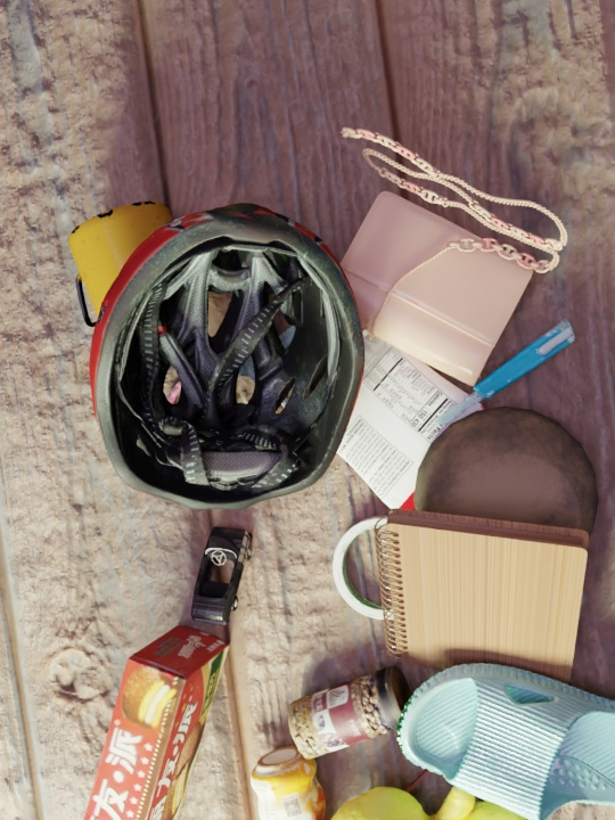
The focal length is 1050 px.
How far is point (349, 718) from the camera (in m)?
0.936
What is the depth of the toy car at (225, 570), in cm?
97.4
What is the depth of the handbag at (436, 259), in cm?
85.9
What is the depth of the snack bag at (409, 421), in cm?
94.7
